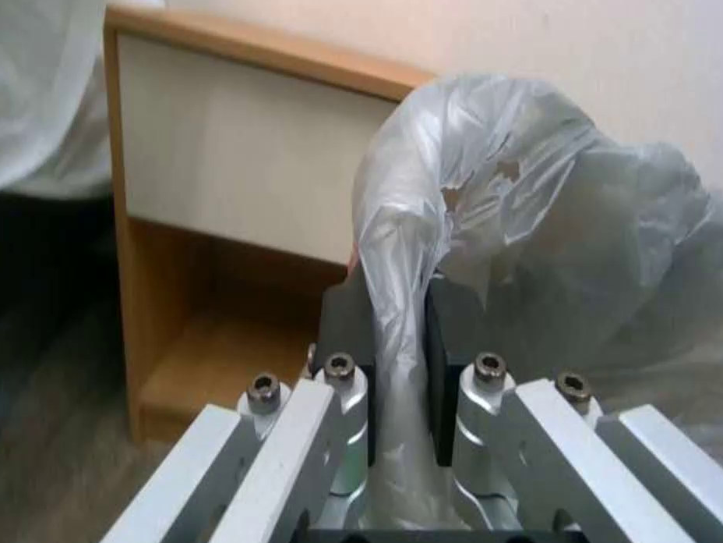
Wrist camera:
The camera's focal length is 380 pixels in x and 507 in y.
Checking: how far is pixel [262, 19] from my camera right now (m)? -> 0.656 metres
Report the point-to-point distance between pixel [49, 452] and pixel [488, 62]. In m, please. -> 0.811 metres
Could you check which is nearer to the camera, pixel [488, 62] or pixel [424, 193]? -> pixel [424, 193]
